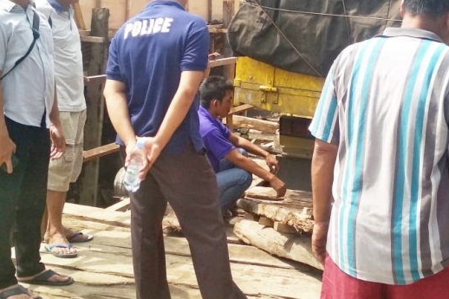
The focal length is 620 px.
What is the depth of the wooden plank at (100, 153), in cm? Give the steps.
Edges: (82, 156), (119, 146)
Real span ≈ 33.7 cm
Apparent span = √((119 - 82)² + (156 - 146)²) = 38 px
Distance from the camera = focal length × real span / apparent span = 620 × 33.7 / 38 = 549.8 cm
